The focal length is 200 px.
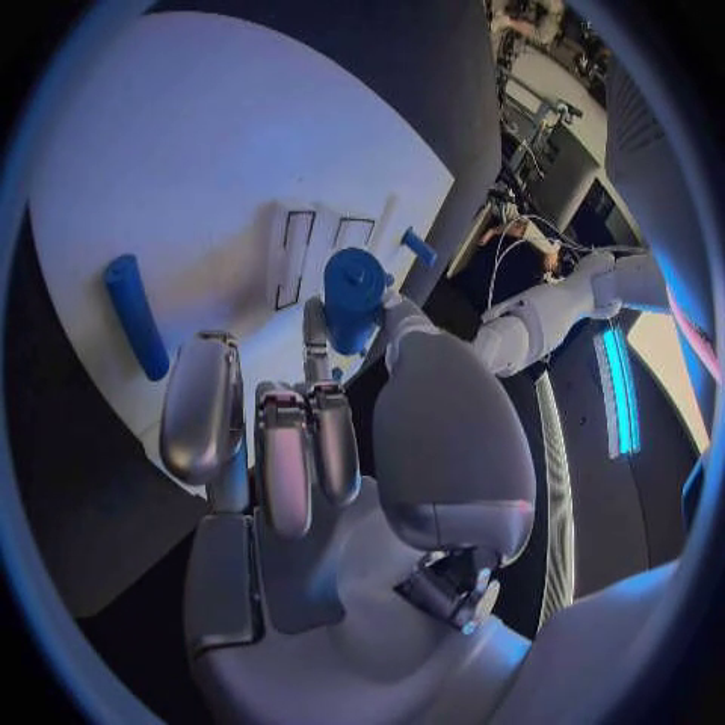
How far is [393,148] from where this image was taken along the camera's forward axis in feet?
0.40

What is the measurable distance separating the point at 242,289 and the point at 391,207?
14.6cm

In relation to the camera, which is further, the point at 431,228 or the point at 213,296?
the point at 431,228

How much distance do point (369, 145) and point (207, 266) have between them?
117mm

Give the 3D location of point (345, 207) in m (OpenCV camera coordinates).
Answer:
(-0.008, -0.089, 0.131)

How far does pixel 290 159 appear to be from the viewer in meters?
0.08

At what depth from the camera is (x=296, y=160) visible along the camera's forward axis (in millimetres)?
83

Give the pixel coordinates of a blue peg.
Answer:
[355, 295]

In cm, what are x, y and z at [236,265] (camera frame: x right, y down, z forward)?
(-6.6, -4.2, 9.4)

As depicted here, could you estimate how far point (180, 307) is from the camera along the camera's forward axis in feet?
0.26

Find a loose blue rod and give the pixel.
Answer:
[136,313]

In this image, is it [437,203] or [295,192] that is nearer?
[295,192]

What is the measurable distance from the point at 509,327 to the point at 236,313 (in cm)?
38.8

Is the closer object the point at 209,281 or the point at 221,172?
the point at 221,172

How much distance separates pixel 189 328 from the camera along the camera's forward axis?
0.295 ft

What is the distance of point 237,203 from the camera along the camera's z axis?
75mm

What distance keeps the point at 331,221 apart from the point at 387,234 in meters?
0.10

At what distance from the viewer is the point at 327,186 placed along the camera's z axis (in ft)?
0.35

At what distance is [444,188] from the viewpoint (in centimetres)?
23.1
